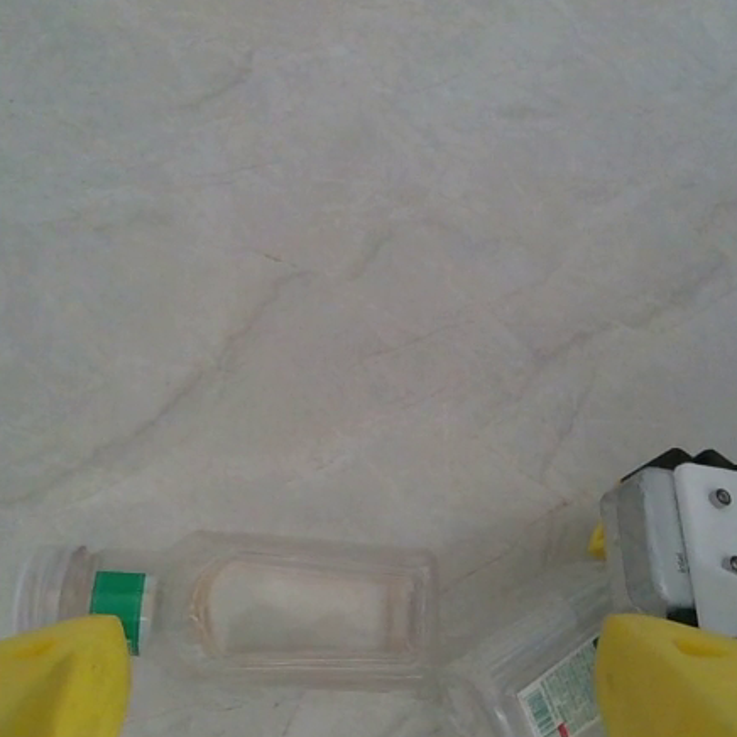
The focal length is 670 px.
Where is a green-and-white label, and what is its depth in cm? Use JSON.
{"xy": [545, 692], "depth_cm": 24.8}
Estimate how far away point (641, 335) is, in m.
0.385
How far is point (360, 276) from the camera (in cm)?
36.3
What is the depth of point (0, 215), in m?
0.336
